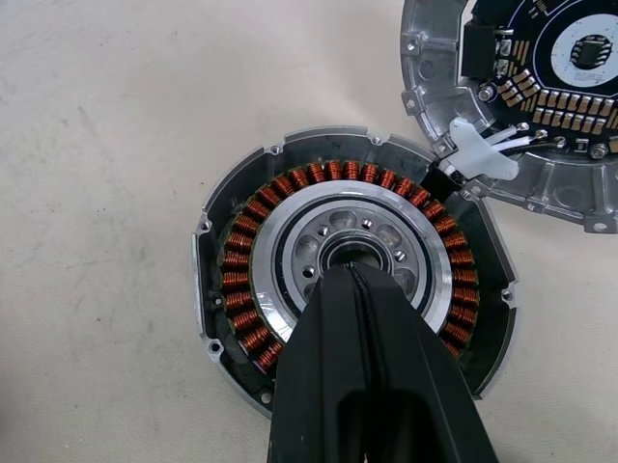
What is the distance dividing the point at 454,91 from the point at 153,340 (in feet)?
0.386

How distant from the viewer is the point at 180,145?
149 mm

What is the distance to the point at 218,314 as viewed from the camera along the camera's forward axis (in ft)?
0.346

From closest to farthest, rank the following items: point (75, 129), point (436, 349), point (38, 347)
point (436, 349)
point (38, 347)
point (75, 129)

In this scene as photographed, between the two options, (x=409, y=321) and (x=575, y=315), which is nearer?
(x=409, y=321)

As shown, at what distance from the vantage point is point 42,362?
0.372ft

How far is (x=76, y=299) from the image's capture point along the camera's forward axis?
122 mm

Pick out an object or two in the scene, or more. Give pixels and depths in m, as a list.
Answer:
- motor housing [311,249]: 0.113 m
- lid [542,88]: 0.097 m

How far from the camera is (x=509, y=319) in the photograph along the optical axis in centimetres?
10.6

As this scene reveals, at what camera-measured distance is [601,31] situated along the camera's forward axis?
8.4cm

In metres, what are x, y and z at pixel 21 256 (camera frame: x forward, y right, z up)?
(0.126, -0.094, -0.008)

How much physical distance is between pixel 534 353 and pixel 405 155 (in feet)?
0.268

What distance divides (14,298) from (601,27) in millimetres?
175

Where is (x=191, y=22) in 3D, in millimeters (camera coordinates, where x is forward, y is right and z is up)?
(178, -53, 99)

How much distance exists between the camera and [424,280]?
0.112 m

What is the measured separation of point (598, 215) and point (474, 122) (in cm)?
4.1

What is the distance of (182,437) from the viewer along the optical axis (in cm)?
10.9
